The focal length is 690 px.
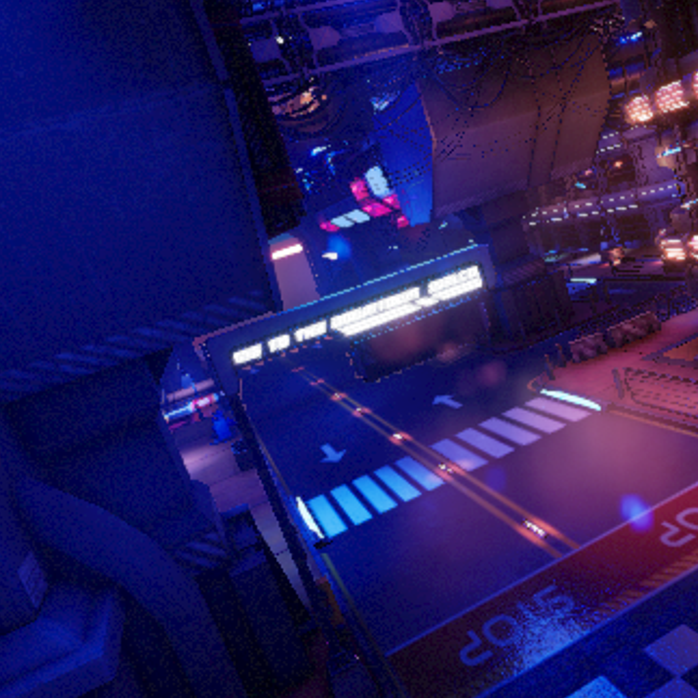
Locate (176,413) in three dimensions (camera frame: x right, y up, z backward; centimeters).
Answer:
(-1160, -464, -5135)

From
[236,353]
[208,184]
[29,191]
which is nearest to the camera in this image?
[29,191]

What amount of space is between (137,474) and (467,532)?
335 inches

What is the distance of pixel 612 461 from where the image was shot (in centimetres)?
1879

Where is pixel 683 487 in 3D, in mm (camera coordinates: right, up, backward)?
(8345, -3456, -15958)

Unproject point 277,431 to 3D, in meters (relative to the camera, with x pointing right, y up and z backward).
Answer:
(-3.30, -4.22, -36.19)

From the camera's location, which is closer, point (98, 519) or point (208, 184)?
point (208, 184)

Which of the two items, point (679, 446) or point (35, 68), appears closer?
point (35, 68)

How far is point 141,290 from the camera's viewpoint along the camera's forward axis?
1236 centimetres

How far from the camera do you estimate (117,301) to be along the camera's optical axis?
1235 cm

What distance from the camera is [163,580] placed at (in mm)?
12337

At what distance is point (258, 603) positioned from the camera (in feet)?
45.9

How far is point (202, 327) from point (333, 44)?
17.4 meters

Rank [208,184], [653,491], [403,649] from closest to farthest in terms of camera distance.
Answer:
[208,184] → [403,649] → [653,491]

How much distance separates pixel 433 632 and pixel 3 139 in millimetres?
11594

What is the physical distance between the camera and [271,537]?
2237cm

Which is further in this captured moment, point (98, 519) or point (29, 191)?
point (98, 519)

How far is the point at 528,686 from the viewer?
1175 cm

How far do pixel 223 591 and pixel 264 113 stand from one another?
9.04 metres

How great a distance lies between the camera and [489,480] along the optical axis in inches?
815

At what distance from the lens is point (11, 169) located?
32.8ft

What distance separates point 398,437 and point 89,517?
55.6 feet

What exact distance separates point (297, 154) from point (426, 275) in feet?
171
